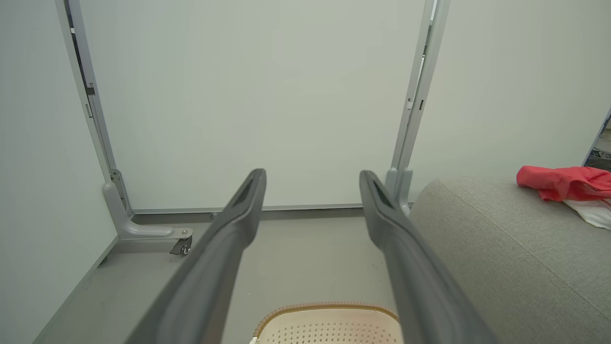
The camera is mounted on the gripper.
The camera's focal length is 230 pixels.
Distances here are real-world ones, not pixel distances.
Question: Distance from point column 502, row 228 to point column 333, row 221? A rough figure will do.
Answer: 59 centimetres

Question: Distance from point column 548, row 241 to point column 232, row 115? A rough figure will do.
Answer: 79 centimetres

Question: Distance from point column 82, row 114 to point column 328, row 41? A rough figure will do.
Answer: 67 centimetres

Question: What's the camera's distance to point column 232, row 115? A rough figure will do.
Answer: 73 centimetres

Question: What's the camera depth reading for point column 333, row 221? A rough figure will do.
Answer: 95 centimetres

Question: From the camera's point of view, is point column 502, row 228 or point column 82, row 114 farther away?
Answer: point column 82, row 114

Question: depth of point column 507, row 119
A rough figure will do.
Answer: 88 centimetres

Question: Looking at this photo, what's the depth of point column 328, row 41? A rough figure will do.
Answer: 69 centimetres

